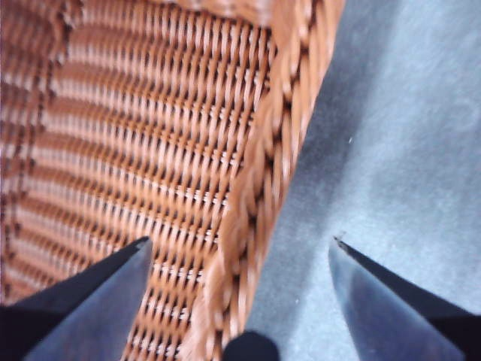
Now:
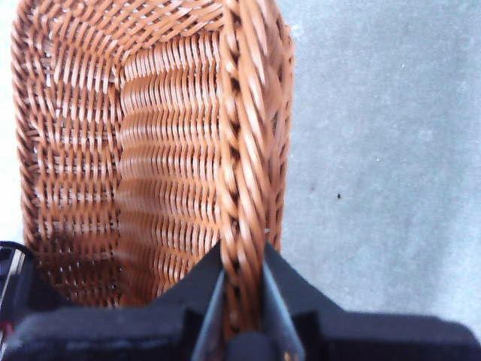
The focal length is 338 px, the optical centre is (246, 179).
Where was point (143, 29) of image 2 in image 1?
out of view
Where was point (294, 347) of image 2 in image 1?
on the gripper
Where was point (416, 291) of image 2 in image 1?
out of view
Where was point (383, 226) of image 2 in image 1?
out of view
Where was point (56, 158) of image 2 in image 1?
out of view
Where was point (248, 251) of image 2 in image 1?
moved
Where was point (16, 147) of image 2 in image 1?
out of view
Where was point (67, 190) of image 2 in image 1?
out of view
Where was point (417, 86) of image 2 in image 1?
[370, 183]
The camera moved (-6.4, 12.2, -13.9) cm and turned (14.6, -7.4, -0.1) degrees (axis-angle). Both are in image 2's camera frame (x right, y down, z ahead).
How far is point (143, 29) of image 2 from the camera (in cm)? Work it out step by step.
Same point in image 1: out of view, so can't triangulate
Depth by eye: about 21.1 cm
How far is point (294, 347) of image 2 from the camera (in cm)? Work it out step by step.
Same point in image 1: it moves with the camera, so can't triangulate
Depth by eye: about 6.3 cm
